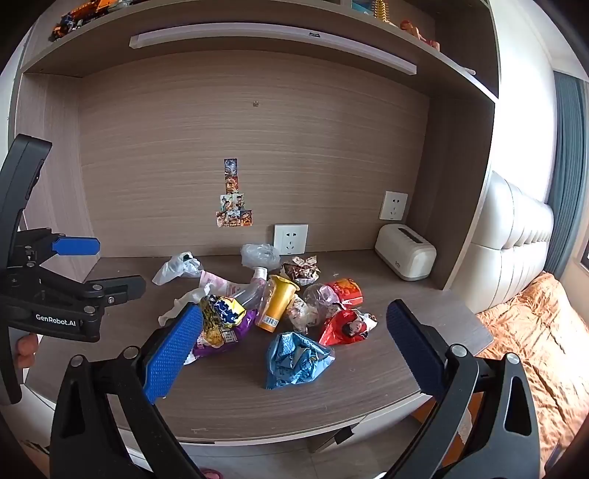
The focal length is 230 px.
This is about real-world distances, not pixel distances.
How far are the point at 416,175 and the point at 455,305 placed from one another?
37.9 centimetres

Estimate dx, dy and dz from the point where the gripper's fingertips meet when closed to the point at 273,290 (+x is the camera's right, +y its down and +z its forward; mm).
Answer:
(-34, 41, 229)

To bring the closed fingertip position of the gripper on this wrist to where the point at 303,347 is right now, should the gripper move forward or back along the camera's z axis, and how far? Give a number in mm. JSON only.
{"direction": "forward", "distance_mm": 147}

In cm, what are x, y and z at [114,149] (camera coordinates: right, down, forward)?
(-40.7, -21.1, 35.8)

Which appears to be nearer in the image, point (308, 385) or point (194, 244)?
point (308, 385)

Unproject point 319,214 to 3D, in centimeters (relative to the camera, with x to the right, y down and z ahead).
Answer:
(6.4, -6.8, 56.5)

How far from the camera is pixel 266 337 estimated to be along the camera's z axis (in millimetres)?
350

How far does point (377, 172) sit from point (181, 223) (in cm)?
50.8

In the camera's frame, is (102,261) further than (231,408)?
Yes

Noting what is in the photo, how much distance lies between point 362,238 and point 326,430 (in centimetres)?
50.8

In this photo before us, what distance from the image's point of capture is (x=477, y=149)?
35.6cm

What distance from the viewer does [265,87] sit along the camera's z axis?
38.9 cm

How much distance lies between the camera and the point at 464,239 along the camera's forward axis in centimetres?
42.8

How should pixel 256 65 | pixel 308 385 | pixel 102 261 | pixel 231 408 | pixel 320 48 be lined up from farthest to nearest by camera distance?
pixel 102 261
pixel 256 65
pixel 320 48
pixel 308 385
pixel 231 408

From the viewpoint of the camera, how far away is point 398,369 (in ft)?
0.986

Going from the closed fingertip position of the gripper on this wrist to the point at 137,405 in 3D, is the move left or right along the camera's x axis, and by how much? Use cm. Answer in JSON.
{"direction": "left", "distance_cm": 4.7}

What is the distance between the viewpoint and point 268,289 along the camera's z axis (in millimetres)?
363

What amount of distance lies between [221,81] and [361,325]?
20.72 inches

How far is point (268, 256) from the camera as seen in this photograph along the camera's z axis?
0.514 meters

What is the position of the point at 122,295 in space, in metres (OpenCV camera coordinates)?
(-0.119, 0.037, 0.121)

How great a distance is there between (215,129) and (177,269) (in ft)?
0.998

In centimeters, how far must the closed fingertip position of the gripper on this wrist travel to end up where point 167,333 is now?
7.4

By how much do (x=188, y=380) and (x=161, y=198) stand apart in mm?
389

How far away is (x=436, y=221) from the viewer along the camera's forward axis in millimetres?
518

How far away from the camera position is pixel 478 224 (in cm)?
56.0

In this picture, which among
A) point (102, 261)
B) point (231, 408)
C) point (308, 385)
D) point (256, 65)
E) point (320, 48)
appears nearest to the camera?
point (231, 408)

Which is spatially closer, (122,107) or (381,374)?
(381,374)
